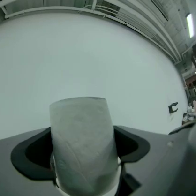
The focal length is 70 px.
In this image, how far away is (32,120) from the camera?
7.41 inches

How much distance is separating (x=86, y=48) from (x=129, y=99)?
0.401m

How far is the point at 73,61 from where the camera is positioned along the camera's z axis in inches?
12.55

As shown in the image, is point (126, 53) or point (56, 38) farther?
point (126, 53)

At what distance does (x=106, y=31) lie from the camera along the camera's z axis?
0.581 m

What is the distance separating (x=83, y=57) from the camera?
1.152ft

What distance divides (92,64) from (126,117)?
32.8 centimetres

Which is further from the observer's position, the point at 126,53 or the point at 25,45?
the point at 126,53

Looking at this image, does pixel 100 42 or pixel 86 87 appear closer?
pixel 86 87

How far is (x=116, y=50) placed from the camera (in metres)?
0.499

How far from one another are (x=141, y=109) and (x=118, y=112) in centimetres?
19.6

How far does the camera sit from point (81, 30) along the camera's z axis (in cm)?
43.5

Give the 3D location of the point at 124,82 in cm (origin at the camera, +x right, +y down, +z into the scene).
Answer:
(16.1, -9.2, 42.1)

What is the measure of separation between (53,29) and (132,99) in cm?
76.0

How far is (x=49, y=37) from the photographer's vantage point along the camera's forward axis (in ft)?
0.974

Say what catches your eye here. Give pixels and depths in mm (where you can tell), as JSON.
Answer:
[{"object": "roll", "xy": [81, 137]}, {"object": "plain white wall", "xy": [71, 53], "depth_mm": 329}]

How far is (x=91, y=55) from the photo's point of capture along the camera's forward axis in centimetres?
37.6

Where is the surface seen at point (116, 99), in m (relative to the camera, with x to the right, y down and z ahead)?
(0.091, 0.009, 0.361)
